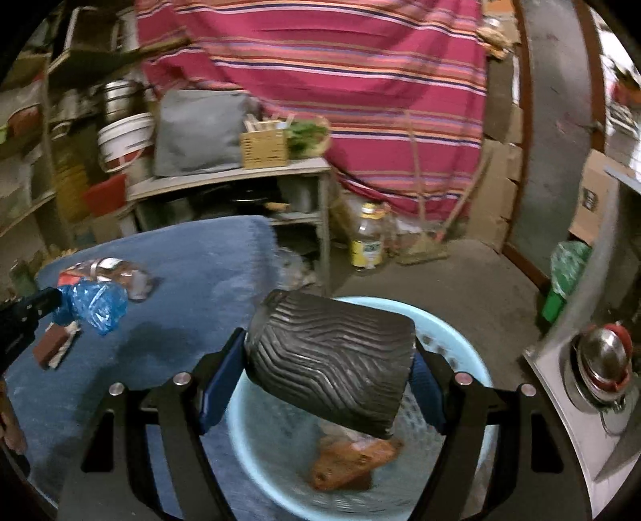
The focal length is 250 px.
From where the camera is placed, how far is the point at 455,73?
894 mm

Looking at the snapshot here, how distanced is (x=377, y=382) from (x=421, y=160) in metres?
1.354

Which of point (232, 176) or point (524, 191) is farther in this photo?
point (524, 191)

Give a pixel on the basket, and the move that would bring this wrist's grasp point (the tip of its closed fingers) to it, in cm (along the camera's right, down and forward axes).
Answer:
[456,340], offset (15.0, 5.0, 10.8)

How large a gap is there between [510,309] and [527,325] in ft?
0.398

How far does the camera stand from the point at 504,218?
1.215 metres

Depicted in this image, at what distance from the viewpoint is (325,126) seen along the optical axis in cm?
90.9

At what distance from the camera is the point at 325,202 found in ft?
2.734

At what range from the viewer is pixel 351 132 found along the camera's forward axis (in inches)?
42.83

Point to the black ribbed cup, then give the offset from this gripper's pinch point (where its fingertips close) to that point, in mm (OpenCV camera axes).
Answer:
[332,360], offset (3, 2, -37)

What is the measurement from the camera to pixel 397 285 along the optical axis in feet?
3.643

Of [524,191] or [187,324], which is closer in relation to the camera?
[187,324]

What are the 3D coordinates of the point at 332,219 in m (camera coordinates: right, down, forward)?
(0.053, -0.208, 1.158)

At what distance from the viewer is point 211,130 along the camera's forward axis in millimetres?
719

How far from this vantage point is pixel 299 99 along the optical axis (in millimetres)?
947

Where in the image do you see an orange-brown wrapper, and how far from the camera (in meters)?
(349, 461), 0.283 meters

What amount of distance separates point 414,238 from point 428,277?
0.289 m

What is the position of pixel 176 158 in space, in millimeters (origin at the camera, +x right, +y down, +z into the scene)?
(-604, -436, 831)

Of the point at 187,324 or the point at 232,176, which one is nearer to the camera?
the point at 187,324

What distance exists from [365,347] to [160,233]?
21.58 inches
